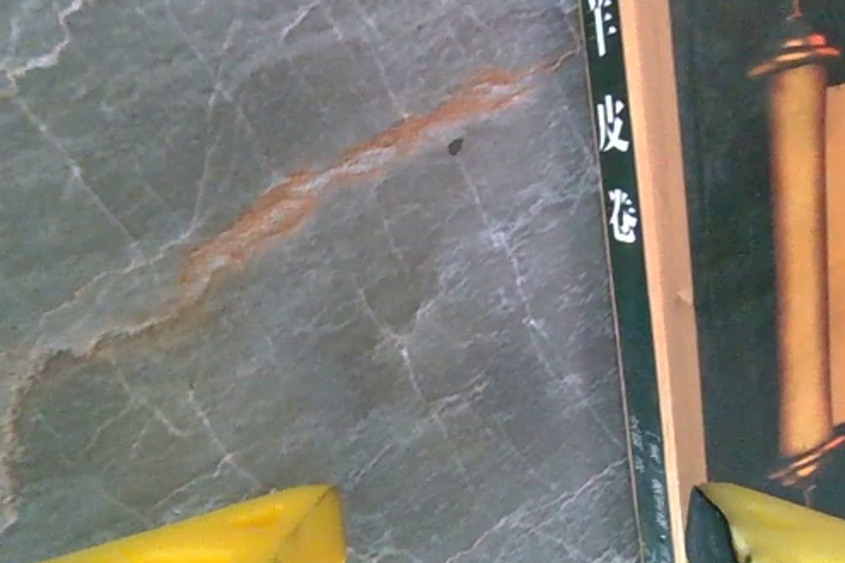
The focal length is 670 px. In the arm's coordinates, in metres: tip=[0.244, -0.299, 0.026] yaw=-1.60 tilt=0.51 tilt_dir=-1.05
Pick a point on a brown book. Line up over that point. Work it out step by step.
Brown book: at (823, 40)
Where the gripper would land: (475, 476)
Error right in the image: about 0.050 m
Error up in the image: about 0.065 m
Image right, in the arm's axes = (cos(yaw), sin(yaw)) = (cos(-1.60), sin(-1.60)) = (-0.029, -1.000)
Image up, in the arm's axes = (-sin(yaw), cos(yaw)) = (1.000, -0.029)
Move = error right * image right + error up * image up = 0.050 * (-0.029, -1.000) + 0.065 * (1.000, -0.029) = (0.064, -0.052) m
Target = tip + move = (0.244, -0.299) + (0.064, -0.052) = (0.308, -0.351) m
Length of the move = sqrt(0.064^2 + (-0.052)^2) = 0.082 m
Lined up before the move (within 0.02 m)? 0.082 >= 0.02, so no
